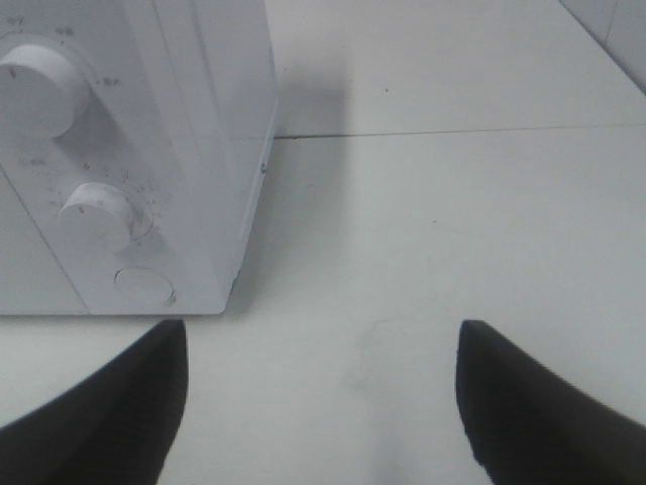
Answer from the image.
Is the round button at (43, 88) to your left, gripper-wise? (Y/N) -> Y
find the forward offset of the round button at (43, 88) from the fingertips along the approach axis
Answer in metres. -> 0.118
